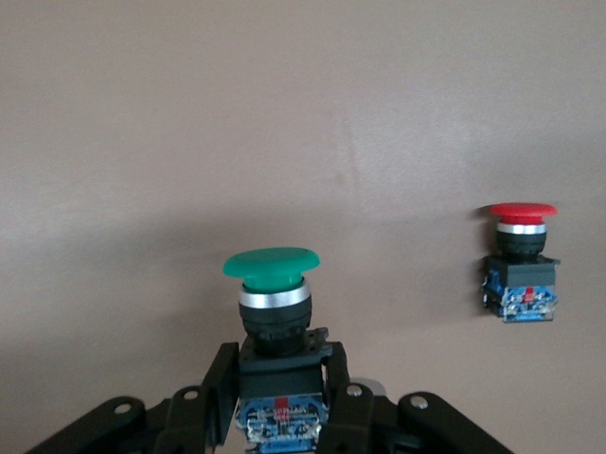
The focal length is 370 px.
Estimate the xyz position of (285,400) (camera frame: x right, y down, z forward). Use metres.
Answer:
(-0.007, 0.065, 0.138)

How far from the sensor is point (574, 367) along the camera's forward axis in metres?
0.271

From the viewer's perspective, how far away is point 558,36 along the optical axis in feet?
0.810

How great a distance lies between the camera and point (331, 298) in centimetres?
26.2

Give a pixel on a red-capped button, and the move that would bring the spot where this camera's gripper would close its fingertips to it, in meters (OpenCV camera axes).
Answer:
(519, 266), offset (0.149, -0.035, 0.071)

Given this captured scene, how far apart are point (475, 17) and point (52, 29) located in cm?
28.3

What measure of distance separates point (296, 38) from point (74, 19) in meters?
0.148

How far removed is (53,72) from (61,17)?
3.6 centimetres

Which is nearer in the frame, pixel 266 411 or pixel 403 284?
pixel 266 411

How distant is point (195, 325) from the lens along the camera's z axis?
0.862 ft

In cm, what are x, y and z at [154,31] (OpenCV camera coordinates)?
(-10.0, -13.1, 24.2)

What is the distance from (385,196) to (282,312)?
146 millimetres

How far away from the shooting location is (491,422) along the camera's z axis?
27.4 cm

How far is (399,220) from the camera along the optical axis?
0.258 metres

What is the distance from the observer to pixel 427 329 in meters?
0.266

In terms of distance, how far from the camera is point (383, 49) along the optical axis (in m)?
0.246

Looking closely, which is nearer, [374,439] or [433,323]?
[374,439]

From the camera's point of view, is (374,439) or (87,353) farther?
(87,353)
